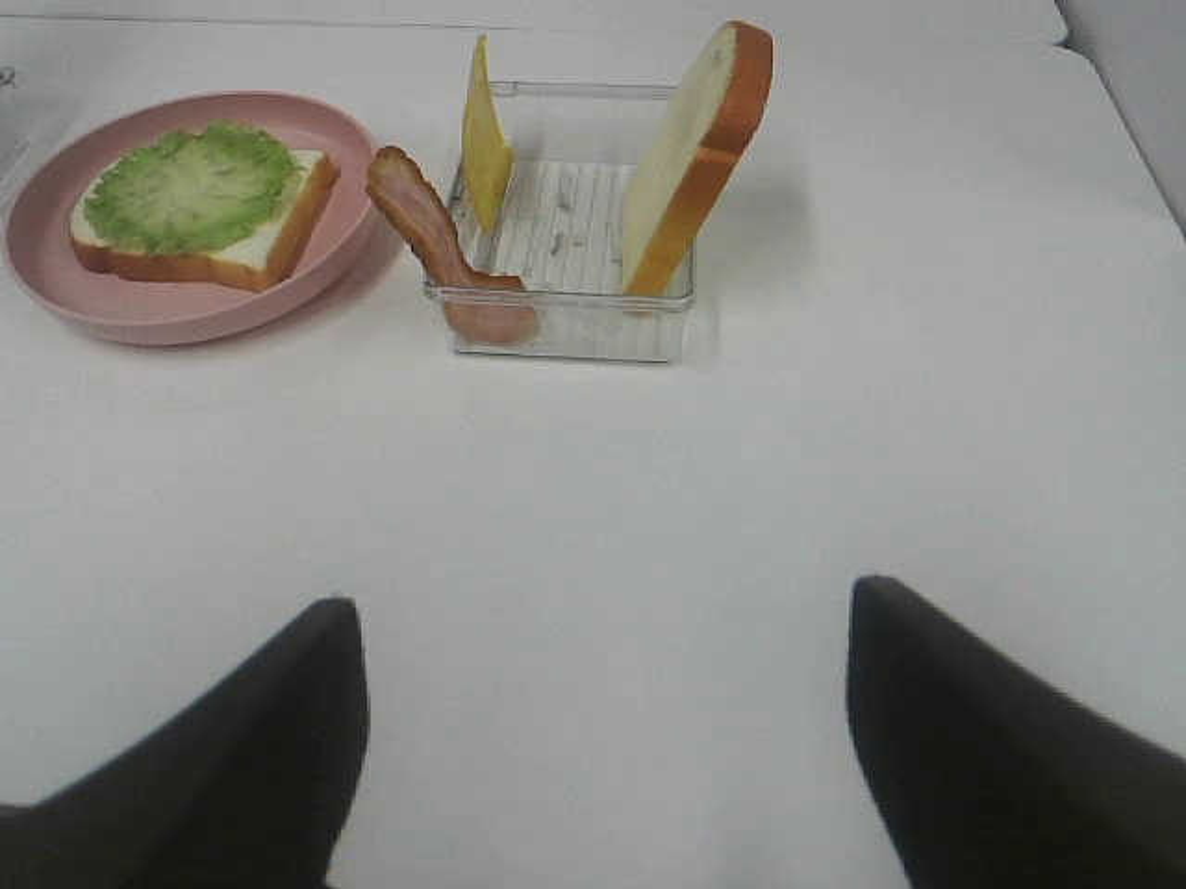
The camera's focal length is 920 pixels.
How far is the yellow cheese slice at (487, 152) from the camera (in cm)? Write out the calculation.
Physical span ≈ 9.8 cm
Endpoints: (487, 58), (487, 230)
Span in pixels = 230 - 58 = 172 px
Depth = focal length · physical span / span in pixels = 920 · 9.8 / 172 = 52.4 cm
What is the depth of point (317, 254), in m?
0.530
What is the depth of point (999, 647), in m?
0.376
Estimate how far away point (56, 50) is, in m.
0.685
